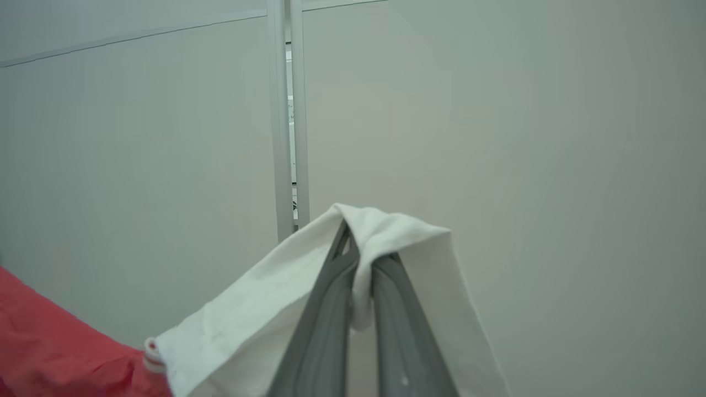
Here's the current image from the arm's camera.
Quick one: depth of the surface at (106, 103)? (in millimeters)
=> 720 millimeters
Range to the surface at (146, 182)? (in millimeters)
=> 708 millimeters
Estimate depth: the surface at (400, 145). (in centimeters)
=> 61.2 centimeters
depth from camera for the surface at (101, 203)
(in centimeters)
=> 73.3 centimeters
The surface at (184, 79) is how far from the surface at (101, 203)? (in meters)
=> 0.419 meters
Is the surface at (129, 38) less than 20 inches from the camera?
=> nope
